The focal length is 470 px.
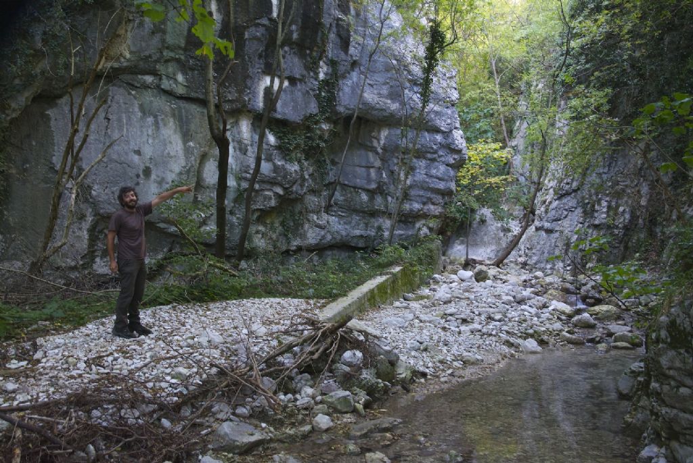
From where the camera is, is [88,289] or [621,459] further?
[88,289]

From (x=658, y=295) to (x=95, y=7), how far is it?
10666mm

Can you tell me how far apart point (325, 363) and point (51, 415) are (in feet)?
8.84

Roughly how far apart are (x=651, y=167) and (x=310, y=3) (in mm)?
9332

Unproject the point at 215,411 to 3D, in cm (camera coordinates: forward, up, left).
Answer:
(407, -156, 114)

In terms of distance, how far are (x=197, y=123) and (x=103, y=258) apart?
3.60 m

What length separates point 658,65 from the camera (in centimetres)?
1145

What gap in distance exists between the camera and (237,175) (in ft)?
37.3

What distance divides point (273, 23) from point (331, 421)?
32.0 feet

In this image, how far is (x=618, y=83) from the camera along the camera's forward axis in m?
14.4

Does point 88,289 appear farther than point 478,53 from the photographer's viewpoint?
No

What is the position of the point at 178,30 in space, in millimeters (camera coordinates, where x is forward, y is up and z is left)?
(10203, 4373, 3659)

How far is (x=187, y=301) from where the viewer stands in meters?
6.83

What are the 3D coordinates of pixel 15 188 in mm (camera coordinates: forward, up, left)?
(8938, 825, 6314)

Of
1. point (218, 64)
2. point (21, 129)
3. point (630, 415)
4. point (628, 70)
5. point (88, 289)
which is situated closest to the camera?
point (630, 415)

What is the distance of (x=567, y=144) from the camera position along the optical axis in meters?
14.8

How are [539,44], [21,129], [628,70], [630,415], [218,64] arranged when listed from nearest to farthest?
[630,415]
[21,129]
[218,64]
[628,70]
[539,44]

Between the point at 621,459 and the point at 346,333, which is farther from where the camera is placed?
the point at 346,333

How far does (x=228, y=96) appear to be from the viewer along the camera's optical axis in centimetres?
1091

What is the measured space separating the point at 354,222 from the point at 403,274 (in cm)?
369

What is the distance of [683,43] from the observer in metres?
10.5

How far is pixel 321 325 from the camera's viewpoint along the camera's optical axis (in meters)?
5.60

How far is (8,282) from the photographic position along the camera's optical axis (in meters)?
7.16
